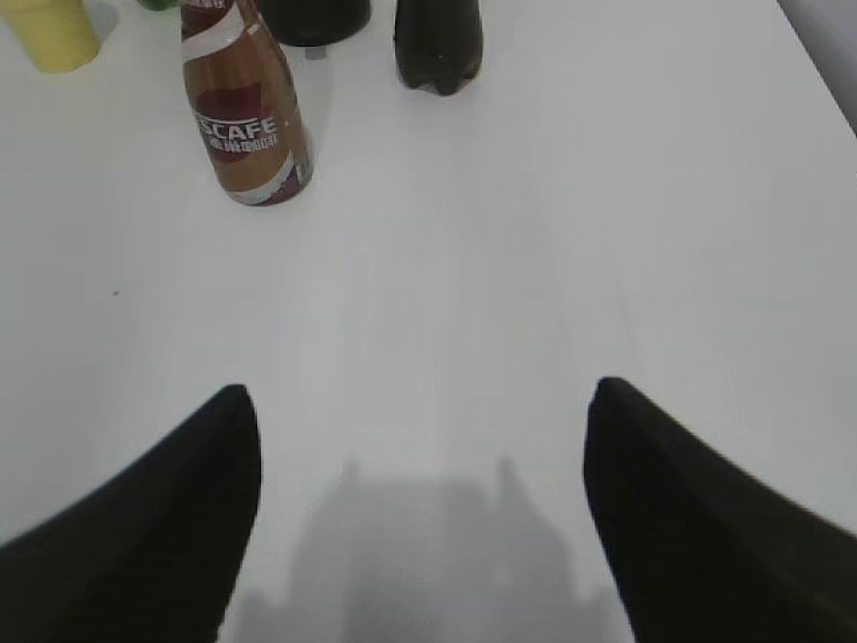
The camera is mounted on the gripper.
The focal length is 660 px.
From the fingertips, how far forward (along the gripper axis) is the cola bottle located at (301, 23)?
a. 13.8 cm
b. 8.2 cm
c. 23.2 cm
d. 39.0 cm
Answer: d.
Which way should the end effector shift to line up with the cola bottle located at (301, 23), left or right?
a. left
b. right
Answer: a.
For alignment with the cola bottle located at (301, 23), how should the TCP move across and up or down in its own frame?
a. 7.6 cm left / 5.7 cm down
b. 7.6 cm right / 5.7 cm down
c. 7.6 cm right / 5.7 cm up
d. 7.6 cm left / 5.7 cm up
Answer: d.
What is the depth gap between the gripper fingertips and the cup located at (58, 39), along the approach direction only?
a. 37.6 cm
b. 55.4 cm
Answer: a.
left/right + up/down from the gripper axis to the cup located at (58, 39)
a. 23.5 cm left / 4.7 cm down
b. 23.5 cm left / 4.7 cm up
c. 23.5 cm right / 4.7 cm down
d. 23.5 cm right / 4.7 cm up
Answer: b.
